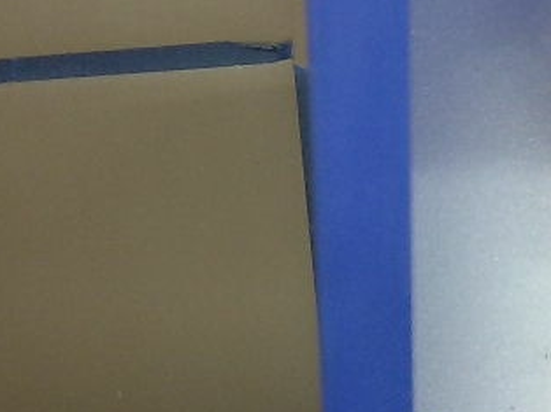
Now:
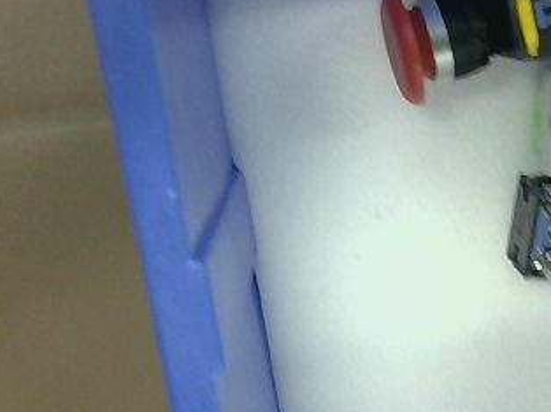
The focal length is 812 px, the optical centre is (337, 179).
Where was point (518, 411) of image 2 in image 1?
out of view
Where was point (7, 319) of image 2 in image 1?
out of view
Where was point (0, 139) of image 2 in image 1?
out of view
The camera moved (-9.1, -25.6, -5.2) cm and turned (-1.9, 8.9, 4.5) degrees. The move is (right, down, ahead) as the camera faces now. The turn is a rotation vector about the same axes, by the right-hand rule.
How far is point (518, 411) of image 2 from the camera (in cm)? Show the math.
Same point in image 1: out of view, so can't triangulate
Estimated depth ≈ 31.6 cm
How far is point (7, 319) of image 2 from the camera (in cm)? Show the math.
Same point in image 1: out of view, so can't triangulate
Estimated depth ≈ 32.6 cm
